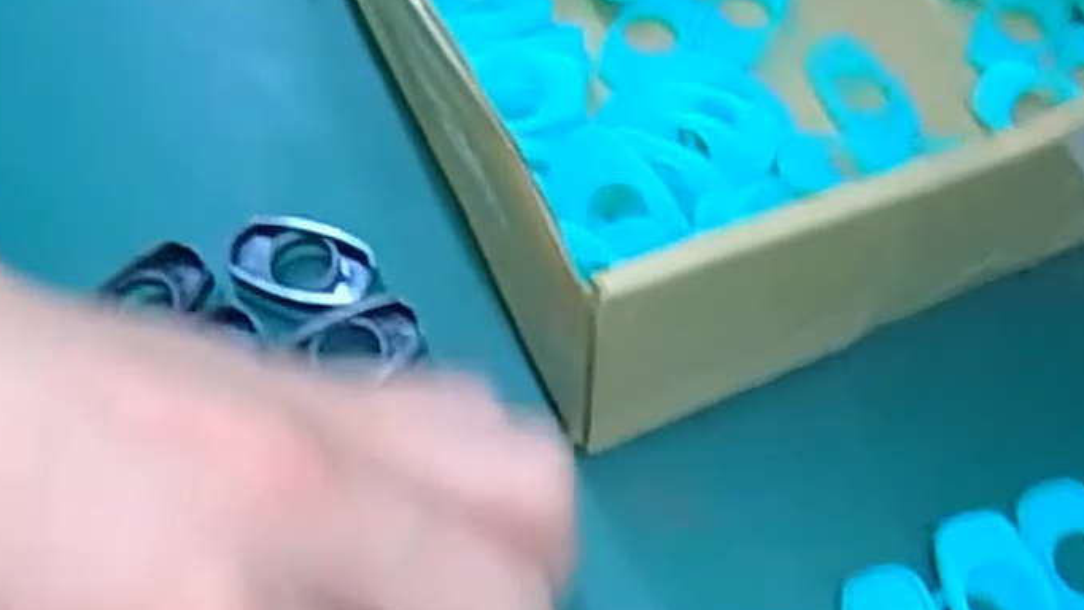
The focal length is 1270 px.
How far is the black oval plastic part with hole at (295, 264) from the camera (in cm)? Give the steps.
Endpoints: (230, 245), (379, 282)
Actual size ~ 3.4 cm
Size in the image = sqrt((379 - 230)**2 + (282 - 245)**2) = 154 px
Depth = focal length * actual size / size in the image = 1270 * 3.4 / 154 = 28.0 cm
